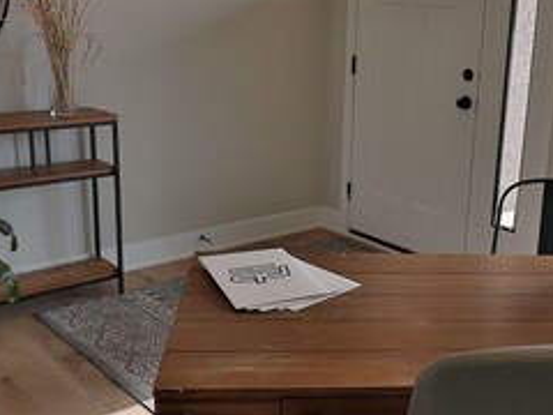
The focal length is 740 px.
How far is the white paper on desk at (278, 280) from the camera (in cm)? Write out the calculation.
Opposite edges: (217, 288), (357, 282)
True span ≈ 28.1 cm
Span in the image = sqrt((357 - 217)^2 + (288 - 282)^2) = 140 px
Distance from the camera = focal length * true span / span in the image = 740 * 28.1 / 140 = 148.5 cm
